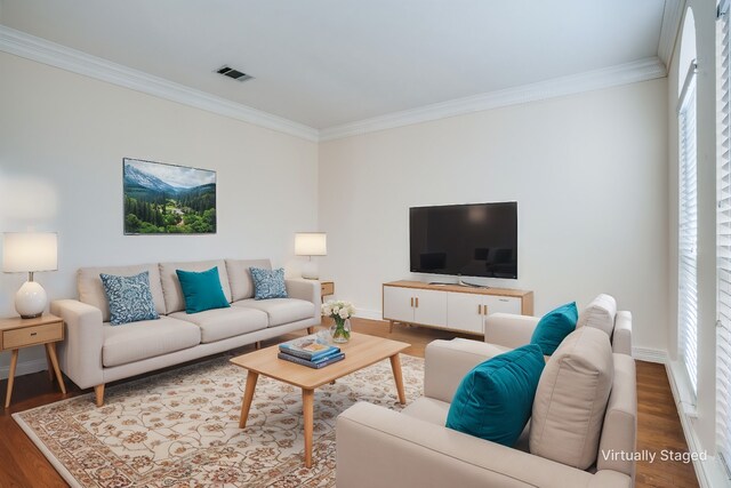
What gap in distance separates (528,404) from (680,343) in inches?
98.7

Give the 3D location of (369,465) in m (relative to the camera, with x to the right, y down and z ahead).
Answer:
(0.01, 0.72, 1.32)

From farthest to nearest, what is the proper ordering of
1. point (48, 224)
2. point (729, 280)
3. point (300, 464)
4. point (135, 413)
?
point (48, 224), point (135, 413), point (300, 464), point (729, 280)

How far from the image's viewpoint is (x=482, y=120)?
4668mm

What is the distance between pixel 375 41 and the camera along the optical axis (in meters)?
3.33

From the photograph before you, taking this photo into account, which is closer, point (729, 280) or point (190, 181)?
point (729, 280)

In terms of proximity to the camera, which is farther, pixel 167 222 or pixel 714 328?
pixel 167 222

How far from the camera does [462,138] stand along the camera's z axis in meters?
4.82

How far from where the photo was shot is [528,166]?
173 inches

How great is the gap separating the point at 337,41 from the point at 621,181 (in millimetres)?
2921

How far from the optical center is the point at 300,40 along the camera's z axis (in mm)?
3301

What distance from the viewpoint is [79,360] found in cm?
276

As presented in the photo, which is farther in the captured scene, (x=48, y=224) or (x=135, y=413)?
(x=48, y=224)

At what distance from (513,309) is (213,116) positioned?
155 inches

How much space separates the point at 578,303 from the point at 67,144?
4999mm

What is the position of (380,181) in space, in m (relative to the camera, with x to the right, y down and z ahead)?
(0.21, -0.85, 5.51)

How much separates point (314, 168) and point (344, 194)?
2.22 ft

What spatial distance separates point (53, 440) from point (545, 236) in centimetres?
434

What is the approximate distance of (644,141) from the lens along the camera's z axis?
3.74 meters

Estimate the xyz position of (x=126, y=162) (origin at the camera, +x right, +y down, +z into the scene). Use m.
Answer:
(-2.32, -0.79, 3.93)

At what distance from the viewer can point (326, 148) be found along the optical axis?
6.05 meters

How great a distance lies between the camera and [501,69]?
12.8 ft

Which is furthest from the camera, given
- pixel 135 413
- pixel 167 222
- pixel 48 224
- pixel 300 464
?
pixel 167 222
